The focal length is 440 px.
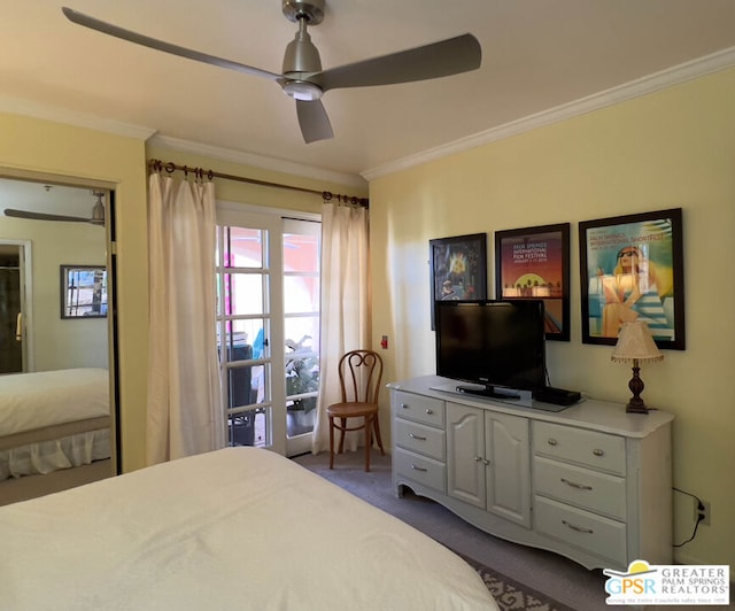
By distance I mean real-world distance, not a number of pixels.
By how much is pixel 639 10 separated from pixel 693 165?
35.3 inches

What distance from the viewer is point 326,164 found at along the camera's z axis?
3883 millimetres

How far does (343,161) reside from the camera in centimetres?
379

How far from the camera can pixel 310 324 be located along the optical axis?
13.7ft

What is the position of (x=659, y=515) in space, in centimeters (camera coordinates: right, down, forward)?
(147, 106, 219)

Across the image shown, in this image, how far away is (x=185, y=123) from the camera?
2902 mm

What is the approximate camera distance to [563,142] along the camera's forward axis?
2.78 metres

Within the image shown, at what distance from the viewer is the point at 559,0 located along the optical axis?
1.73 meters

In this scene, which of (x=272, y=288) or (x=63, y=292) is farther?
(x=272, y=288)

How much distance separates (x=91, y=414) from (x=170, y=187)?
65.5 inches

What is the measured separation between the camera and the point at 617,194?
2553 millimetres

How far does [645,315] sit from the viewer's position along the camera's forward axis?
2434 millimetres

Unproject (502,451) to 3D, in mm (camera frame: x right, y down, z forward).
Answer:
(787, 854, 2541)

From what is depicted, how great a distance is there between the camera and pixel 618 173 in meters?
2.54

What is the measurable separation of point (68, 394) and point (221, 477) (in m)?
1.79

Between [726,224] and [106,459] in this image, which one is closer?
[726,224]

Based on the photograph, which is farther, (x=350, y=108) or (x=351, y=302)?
(x=351, y=302)

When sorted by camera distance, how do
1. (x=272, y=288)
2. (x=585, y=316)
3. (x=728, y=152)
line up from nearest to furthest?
(x=728, y=152), (x=585, y=316), (x=272, y=288)

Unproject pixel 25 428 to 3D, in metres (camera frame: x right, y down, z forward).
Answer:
(-2.22, 0.80, 2.83)

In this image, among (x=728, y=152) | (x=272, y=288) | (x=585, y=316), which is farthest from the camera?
(x=272, y=288)

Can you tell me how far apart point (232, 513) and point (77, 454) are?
2113 mm

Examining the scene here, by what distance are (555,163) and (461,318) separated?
1.17 m

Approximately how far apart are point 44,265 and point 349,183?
2577mm
